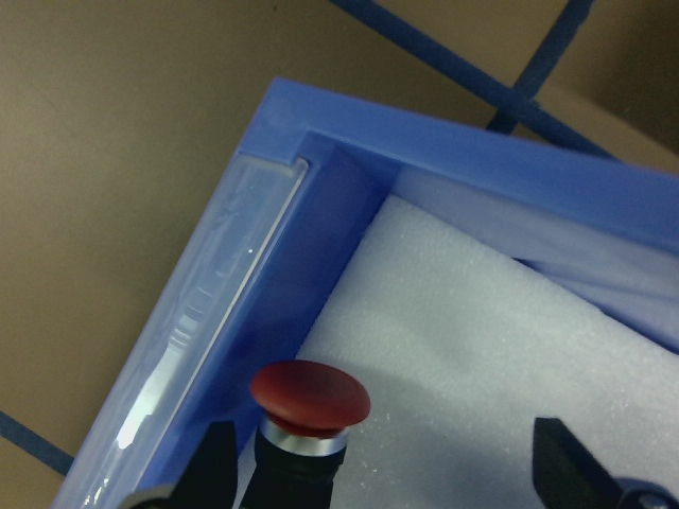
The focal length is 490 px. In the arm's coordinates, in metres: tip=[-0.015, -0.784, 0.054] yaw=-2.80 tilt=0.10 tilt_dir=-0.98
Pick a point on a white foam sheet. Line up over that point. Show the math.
White foam sheet: at (468, 347)
Spot straight below the gripper: (377, 409)
Gap right in the picture ≈ 0.034 m
Gap up in the picture ≈ 0.023 m
Picture right, in the arm's axes = (cos(yaw), sin(yaw)) = (cos(-2.80), sin(-2.80)) = (-0.942, -0.335)
Picture up, in the arm's axes = (-sin(yaw), cos(yaw)) = (0.335, -0.942)
Move = gap right × picture right + gap up × picture up = 0.034 × (-0.942, -0.335) + 0.023 × (0.335, -0.942) = (-0.024, -0.033) m
New position = tip + move = (-0.015, -0.784) + (-0.024, -0.033) = (-0.039, -0.817) m
Distance to move = √((-0.024)² + (-0.033)²) = 0.041 m
Lined up before the move (within 0.02 m)? 0.041 ≥ 0.02, so no
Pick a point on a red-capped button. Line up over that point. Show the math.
Red-capped button: at (310, 398)
Spot straight below the gripper: (377, 409)
Gap right in the picture ≈ -0.022 m
Gap up in the picture ≈ 0.016 m
Picture right, in the arm's axes = (cos(yaw), sin(yaw)) = (cos(-2.80), sin(-2.80)) = (-0.942, -0.335)
Picture up, in the arm's axes = (-sin(yaw), cos(yaw)) = (0.335, -0.942)
Move = gap right × picture right + gap up × picture up = -0.022 × (-0.942, -0.335) + 0.016 × (0.335, -0.942) = (0.026, -0.008) m
New position = tip + move = (-0.015, -0.784) + (0.026, -0.008) = (0.011, -0.792) m
Distance to move = √(0.026² + (-0.008)²) = 0.027 m
Lined up before the move (within 0.02 m)? 0.027 ≥ 0.02, so no
